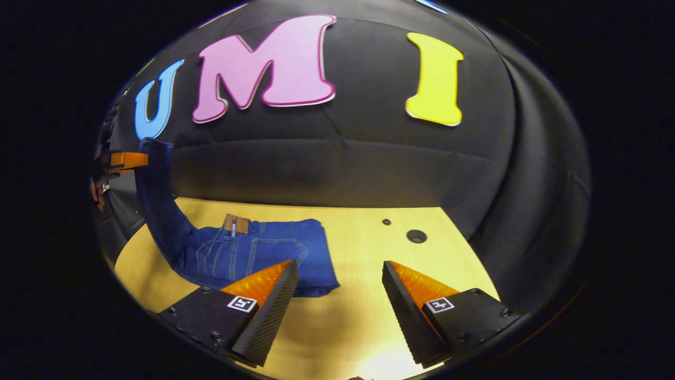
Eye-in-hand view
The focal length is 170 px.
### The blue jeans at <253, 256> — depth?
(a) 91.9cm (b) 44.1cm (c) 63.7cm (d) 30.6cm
(d) 30.6cm

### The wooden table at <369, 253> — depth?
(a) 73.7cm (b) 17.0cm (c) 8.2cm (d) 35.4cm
(d) 35.4cm

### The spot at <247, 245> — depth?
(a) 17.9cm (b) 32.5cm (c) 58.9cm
(b) 32.5cm

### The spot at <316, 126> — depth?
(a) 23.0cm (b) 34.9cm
(b) 34.9cm

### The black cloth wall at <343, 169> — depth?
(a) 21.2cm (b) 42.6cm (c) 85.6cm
(b) 42.6cm

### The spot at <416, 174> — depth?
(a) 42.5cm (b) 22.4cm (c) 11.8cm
(a) 42.5cm

